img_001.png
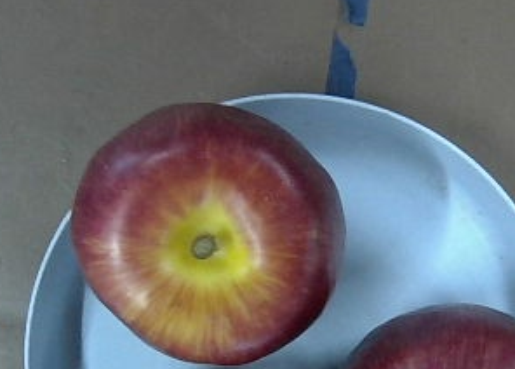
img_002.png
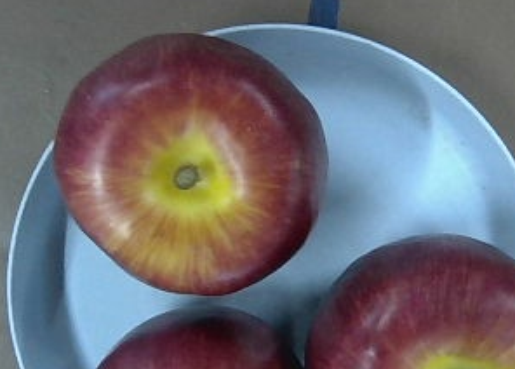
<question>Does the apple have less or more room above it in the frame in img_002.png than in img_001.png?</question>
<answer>less</answer>
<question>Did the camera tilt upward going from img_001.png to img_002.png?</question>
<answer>no</answer>
